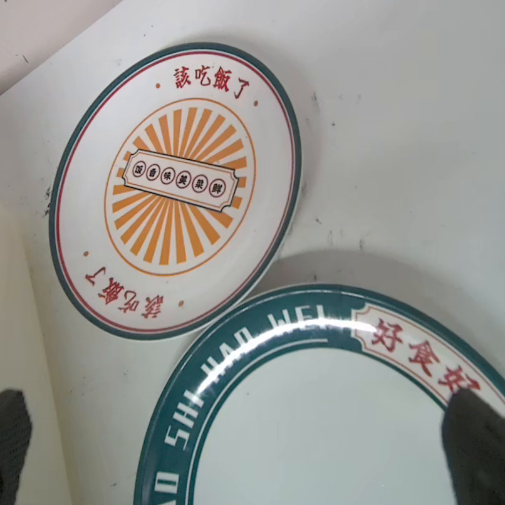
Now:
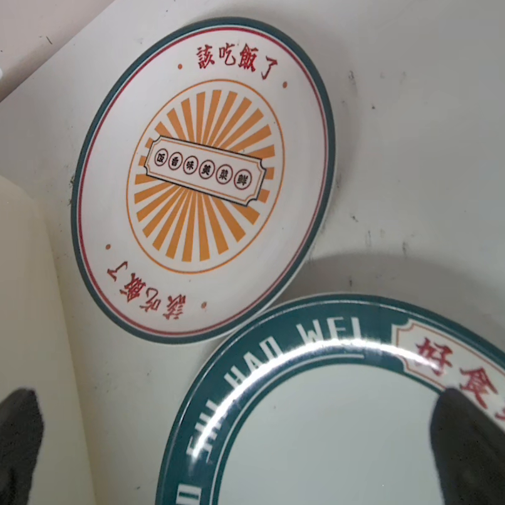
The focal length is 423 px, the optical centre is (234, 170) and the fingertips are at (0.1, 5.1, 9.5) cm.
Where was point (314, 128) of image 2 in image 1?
[283, 142]
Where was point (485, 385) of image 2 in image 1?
[430, 356]
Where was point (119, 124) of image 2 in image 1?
[97, 139]
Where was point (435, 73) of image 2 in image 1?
[385, 95]
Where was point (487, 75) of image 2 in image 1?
[427, 97]
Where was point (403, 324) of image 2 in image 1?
[361, 308]
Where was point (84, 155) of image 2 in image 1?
[62, 167]
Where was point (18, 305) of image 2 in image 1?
out of view
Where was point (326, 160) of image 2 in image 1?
[293, 170]
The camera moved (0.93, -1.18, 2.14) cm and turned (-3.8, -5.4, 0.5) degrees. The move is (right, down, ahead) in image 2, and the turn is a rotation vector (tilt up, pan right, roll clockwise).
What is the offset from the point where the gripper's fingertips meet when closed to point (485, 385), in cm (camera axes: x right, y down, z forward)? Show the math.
Same point in image 1: (430, 356)
Lens distortion: small
Without the rotation = (430, 356) rotated by (3.8, 5.4, -0.5) degrees = (476, 330)
Disparity in y = 330 - 385 = -55 px
Pixels from centre = 330 - 170 = 160 px
Depth = (focal length · move down - pixels from centre · move ahead) / disparity = (423 · (-1.18) - 160 · 2.14) / (-55) = (-499.14 - 342.4) / (-55) = -841.54 / (-55) = 15.3 cm
Right of the camera ≈ 9.1 cm
Down from the camera ≈ 7.3 cm
From the fingertips = (right, down, depth) - fingertips = (9.1, 7.3, 15.3) - (0.1, 5.1, 9.5) = (9.0, 2.2, 5.8) cm
Between the fingers? no
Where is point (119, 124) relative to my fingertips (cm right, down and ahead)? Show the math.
Same point in image 1: (97, 139)
Lens distortion: small
Without the rotation = (97, 139) rotated by (3.8, 5.4, -0.5) degrees = (139, 113)
Disparity in x = 139 - 119 = 20 px
Pixels from centre = 139 - 234 = -95 px
Depth = (focal length · move right - pixels from centre · move ahead) / disparity = (423 · 0.93 - (-95) · 2.14) / 20 = (393.39 - (-203.3)) / 20 = 596.69 / 20 = 29.8 cm
Right of the camera ≈ -8.1 cm
Down from the camera ≈ -3.0 cm
From the fingertips = (right, down, depth) - fingertips = (-8.1, -3.0, 29.8) - (0.1, 5.1, 9.5) = (-8.2, -8.1, 20.3) cm
Between the fingers? no
